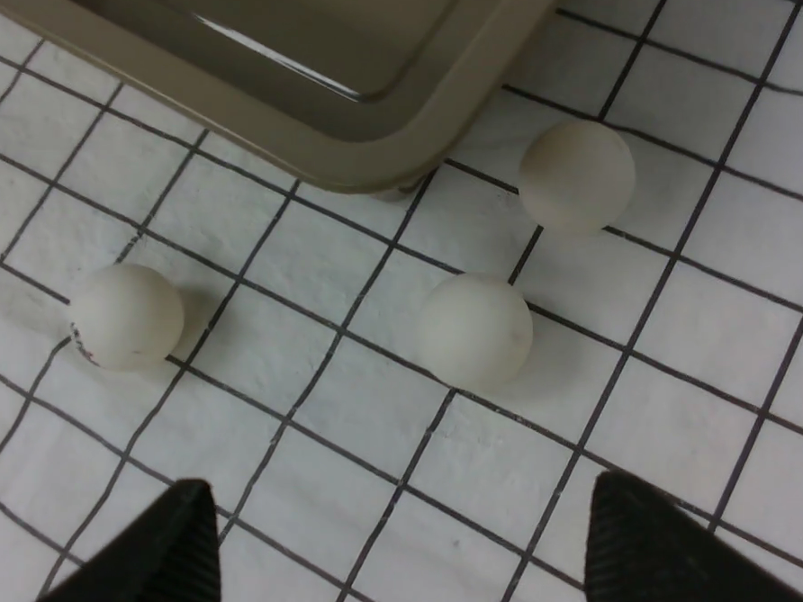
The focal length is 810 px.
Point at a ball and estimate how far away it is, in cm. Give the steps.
Position in the image: (577, 167)
Edges: (519, 177), (635, 177)
Apparent span = 635 - 519 = 116 px
Actual span ≈ 4.0 cm
Distance = focal length · actual span / apparent span = 810 · 4.0 / 116 = 27.9 cm
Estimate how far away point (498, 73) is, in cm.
23.5
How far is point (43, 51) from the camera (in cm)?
36.5
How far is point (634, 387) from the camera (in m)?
0.287
